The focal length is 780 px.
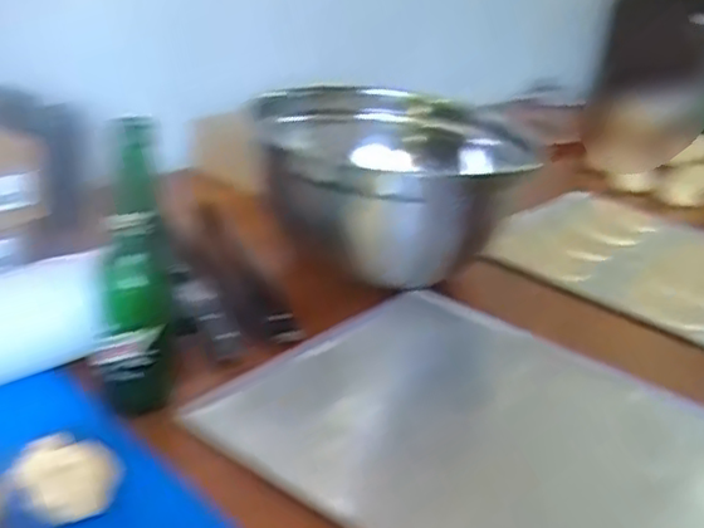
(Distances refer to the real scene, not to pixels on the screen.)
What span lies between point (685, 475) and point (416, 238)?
32.4 centimetres

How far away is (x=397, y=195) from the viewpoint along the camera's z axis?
2.467 ft

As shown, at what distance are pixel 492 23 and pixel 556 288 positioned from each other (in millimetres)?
1215

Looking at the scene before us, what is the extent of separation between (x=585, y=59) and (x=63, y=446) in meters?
1.686

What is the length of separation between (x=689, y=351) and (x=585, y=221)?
13.12 inches

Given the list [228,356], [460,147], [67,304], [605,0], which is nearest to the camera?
[67,304]

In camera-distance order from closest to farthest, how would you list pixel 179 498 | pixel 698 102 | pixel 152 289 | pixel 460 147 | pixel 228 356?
pixel 179 498 < pixel 152 289 < pixel 228 356 < pixel 460 147 < pixel 698 102

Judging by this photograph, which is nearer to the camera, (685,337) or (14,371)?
(14,371)

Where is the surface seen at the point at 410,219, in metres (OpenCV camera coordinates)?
(0.058, -0.045, 0.781)

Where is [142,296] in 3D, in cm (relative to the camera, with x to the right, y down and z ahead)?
(-14.9, 2.3, 55.7)

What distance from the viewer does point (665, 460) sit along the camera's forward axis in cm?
65.9

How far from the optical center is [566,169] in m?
1.332

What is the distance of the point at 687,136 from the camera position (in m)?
1.660

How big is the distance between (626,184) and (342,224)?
25.99 inches

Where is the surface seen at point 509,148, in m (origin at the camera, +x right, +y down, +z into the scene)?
(0.171, -0.124, 0.844)

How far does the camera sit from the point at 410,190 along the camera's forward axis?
74.8 centimetres

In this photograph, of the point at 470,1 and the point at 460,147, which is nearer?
the point at 460,147

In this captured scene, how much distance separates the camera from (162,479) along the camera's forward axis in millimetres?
506

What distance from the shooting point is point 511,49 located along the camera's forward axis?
195.1 cm

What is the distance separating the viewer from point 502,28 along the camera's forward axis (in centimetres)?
194.0

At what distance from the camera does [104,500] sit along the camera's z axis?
1.554ft

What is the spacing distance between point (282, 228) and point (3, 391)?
30.6 cm

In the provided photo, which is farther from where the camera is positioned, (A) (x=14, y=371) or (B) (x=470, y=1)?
(B) (x=470, y=1)
